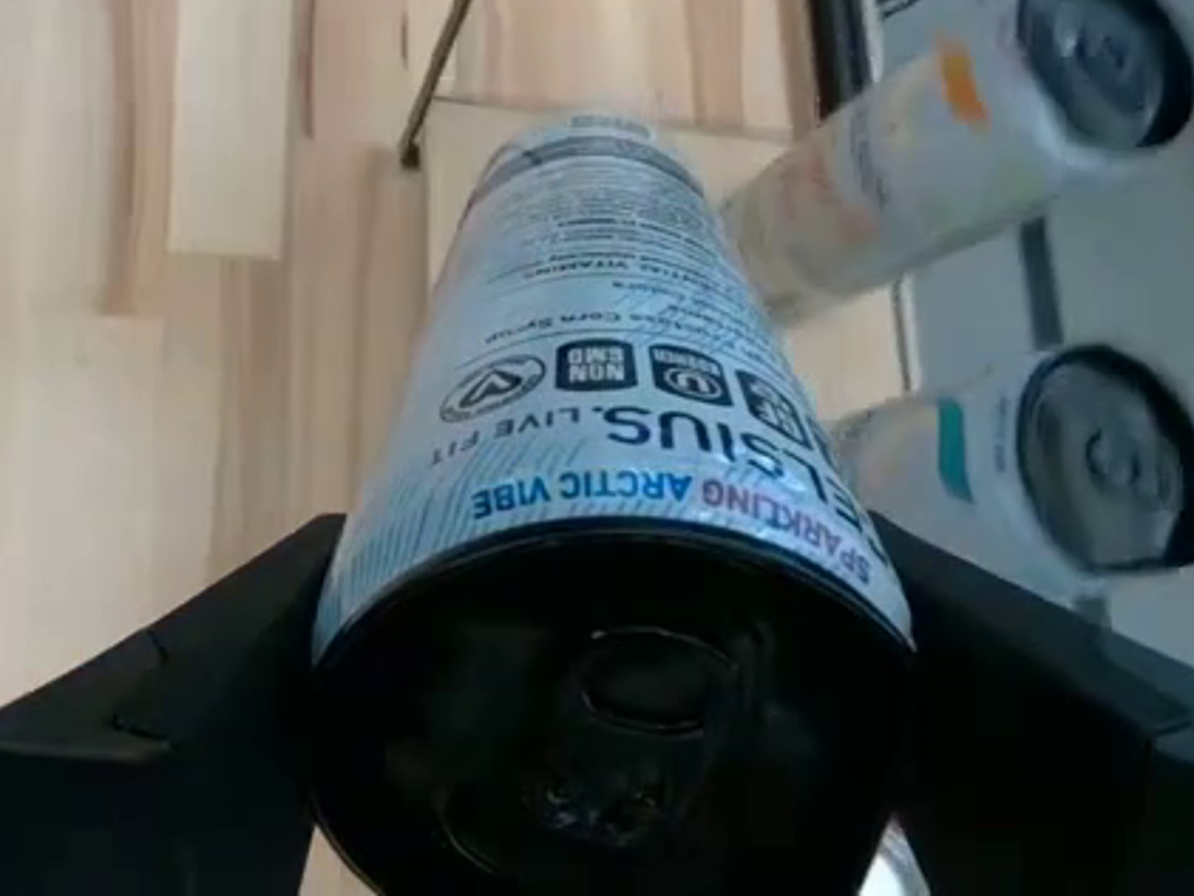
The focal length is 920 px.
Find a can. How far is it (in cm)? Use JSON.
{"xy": [1047, 97], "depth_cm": 21.9}
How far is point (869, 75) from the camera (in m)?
0.441
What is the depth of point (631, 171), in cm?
14.6
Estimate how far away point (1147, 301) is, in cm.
164.5
